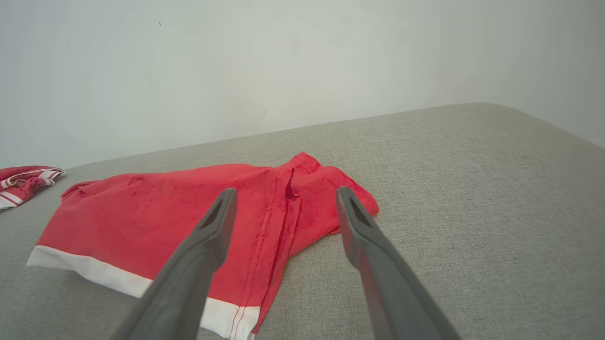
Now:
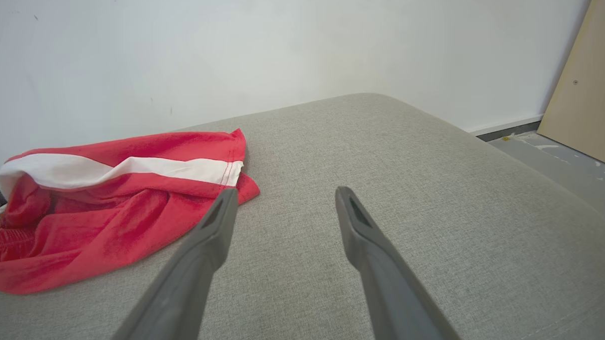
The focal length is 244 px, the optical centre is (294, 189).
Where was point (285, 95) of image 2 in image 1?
[380, 101]
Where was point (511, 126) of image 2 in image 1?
out of view
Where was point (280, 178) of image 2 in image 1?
[400, 198]
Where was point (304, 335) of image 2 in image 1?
out of view
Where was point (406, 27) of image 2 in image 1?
[536, 27]
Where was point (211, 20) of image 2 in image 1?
[315, 24]
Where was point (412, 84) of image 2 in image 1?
[535, 94]
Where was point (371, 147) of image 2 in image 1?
[512, 171]
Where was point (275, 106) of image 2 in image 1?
[368, 112]
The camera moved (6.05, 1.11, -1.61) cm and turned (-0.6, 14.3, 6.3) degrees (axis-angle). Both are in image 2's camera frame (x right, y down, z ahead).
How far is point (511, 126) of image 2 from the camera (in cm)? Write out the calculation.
In image 1: out of view, so can't triangulate
Estimated depth ≈ 85.6 cm
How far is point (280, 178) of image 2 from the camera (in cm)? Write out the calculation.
In image 1: (400, 198)
Lens distortion: small
Corrected for the turn = (400, 198) rotated by (0.6, -14.3, -6.3) degrees = (334, 187)
Parallax in x = 334 - 280 = 54 px
Pixels from centre = 334 - 294 = 40 px
Depth = (focal length * move right - pixels from centre * move ahead) / parallax = (244 * 6.05 - 40 * (-1.61)) / 54 = (1476.2 - (-64.4)) / 54 = 1540.6 / 54 = 28.5 cm
